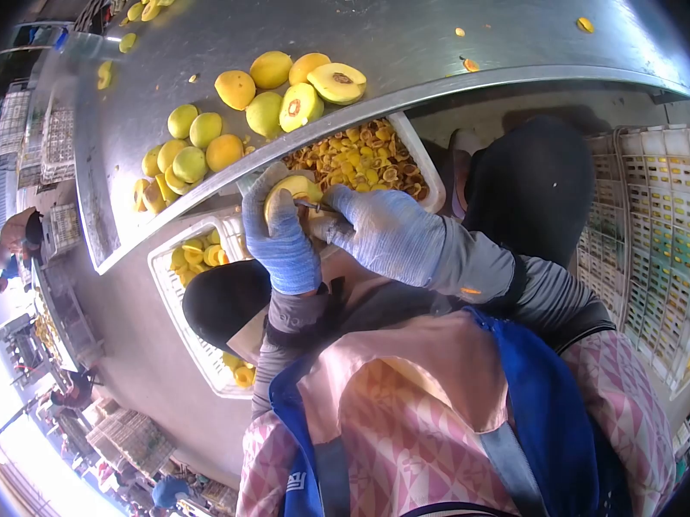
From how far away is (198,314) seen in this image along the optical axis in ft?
1.210

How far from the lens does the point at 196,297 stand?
0.379 m

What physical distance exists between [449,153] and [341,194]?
21.22 inches

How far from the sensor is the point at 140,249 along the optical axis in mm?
1053

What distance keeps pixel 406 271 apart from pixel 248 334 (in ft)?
0.896

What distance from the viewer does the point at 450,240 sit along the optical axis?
0.222 metres

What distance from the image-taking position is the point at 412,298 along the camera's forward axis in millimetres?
351

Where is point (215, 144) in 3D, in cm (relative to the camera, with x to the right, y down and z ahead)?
(-19.3, -17.2, 33.7)

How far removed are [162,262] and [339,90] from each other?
29.40 inches

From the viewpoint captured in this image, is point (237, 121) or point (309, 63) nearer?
point (309, 63)

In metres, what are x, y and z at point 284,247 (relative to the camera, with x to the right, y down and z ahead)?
(-0.056, -0.010, 0.243)

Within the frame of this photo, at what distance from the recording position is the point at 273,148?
299 mm

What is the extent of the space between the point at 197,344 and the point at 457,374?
32.08 inches

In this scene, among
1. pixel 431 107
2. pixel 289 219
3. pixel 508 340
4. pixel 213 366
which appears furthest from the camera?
pixel 213 366

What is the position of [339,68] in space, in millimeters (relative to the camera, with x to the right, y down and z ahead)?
(-5, -240, 271)

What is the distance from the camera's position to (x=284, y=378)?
266 mm

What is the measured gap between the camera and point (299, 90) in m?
0.285

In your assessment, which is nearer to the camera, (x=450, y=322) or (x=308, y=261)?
(x=450, y=322)

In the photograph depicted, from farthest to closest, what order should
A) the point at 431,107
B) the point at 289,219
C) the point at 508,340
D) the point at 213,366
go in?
the point at 213,366 > the point at 431,107 > the point at 289,219 > the point at 508,340

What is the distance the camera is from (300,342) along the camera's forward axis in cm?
31.4

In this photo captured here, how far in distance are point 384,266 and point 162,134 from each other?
0.494m

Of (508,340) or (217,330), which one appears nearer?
(508,340)

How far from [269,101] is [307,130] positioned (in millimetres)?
88
